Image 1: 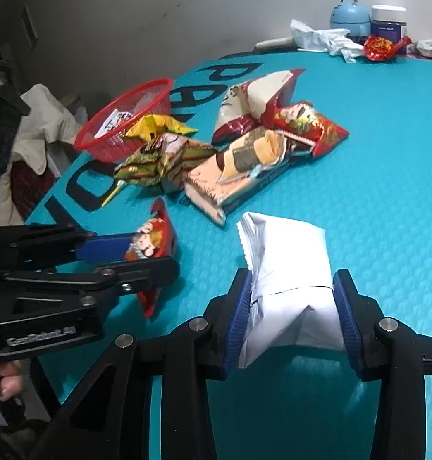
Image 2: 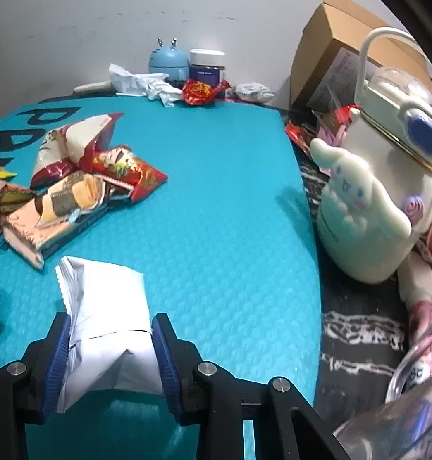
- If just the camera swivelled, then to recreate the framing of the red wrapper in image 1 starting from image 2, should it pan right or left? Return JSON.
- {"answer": "left"}
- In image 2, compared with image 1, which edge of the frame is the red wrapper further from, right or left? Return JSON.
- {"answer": "right"}
